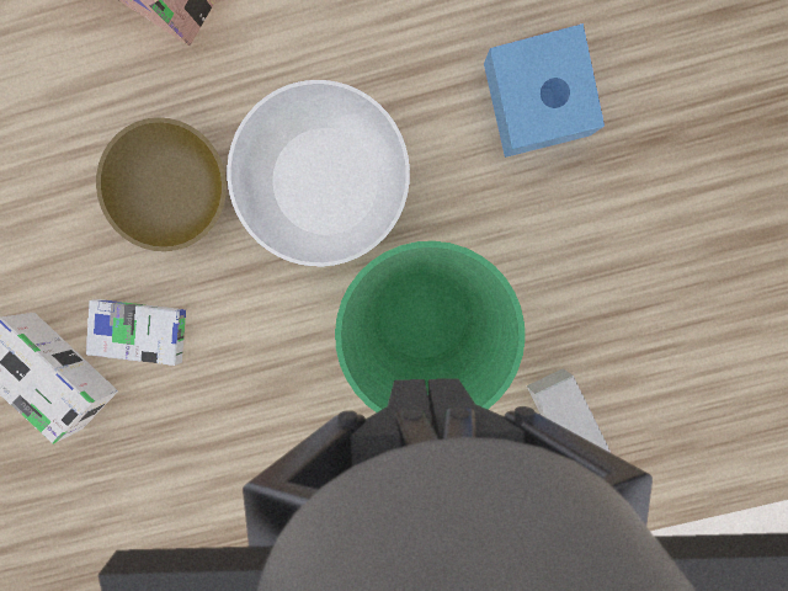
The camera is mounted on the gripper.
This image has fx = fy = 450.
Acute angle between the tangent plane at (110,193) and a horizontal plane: 59°
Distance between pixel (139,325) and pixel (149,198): 8 cm
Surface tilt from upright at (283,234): 51°
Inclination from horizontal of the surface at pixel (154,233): 49°
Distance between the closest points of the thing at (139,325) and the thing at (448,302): 13 cm
